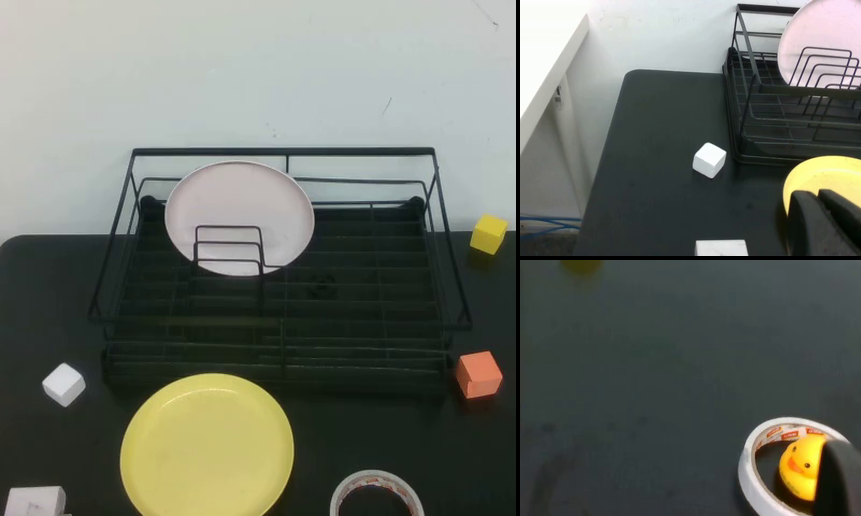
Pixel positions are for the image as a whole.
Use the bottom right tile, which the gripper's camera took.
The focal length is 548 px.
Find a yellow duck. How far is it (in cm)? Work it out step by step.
Position in the image: (800, 465)
Edges: (793, 495), (807, 433)
Apparent span = √((807 - 793)² + (495 - 433)²) = 64 px
Actual span ≈ 4.5 cm
Depth = focal length × actual span / apparent span = 548 × 4.5 / 64 = 38.5 cm
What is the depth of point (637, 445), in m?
0.412
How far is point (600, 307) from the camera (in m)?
0.529
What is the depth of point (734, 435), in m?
0.432
